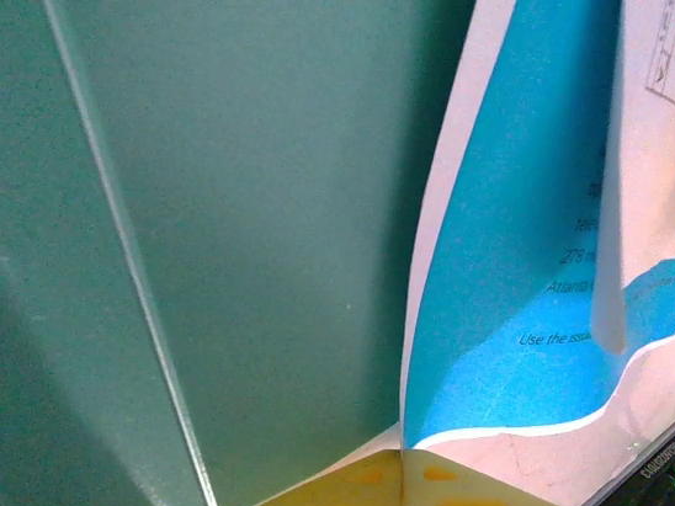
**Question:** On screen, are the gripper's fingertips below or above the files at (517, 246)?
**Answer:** below

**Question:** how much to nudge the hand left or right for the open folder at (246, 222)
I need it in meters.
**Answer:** left 0.019 m

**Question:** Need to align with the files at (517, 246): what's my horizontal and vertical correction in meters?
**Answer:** right 0.022 m, up 0.040 m

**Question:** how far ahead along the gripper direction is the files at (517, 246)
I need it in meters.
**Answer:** ~0.019 m

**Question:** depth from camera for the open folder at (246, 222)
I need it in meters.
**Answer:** ~0.059 m

